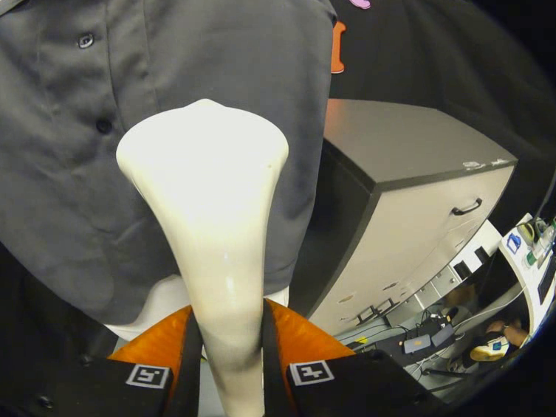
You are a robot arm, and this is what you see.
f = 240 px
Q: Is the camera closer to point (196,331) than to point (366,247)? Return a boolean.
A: true
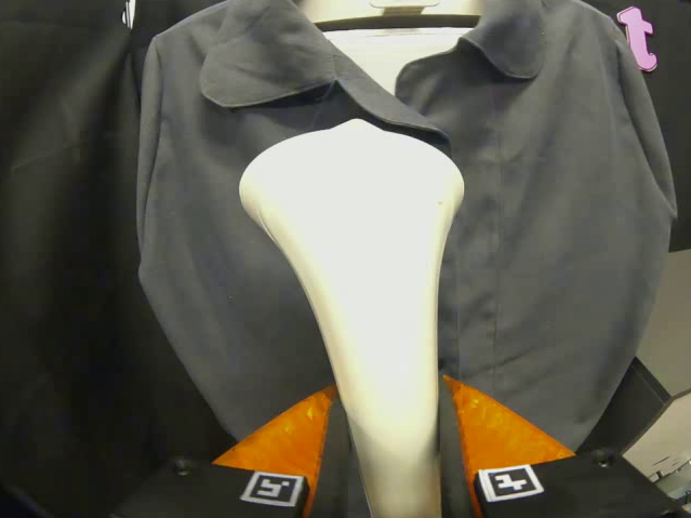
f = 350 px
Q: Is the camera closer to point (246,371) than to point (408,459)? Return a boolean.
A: false
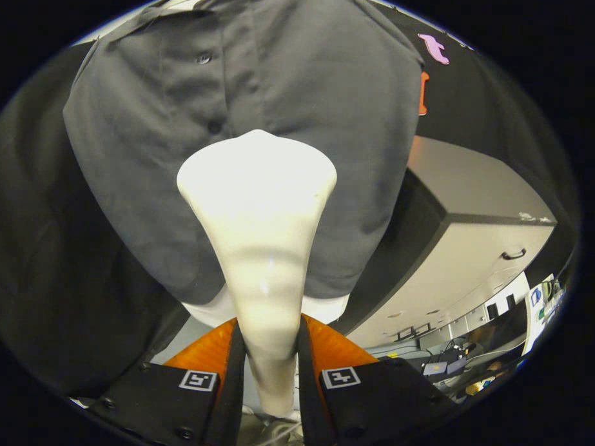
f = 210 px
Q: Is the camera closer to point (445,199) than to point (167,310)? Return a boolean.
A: true
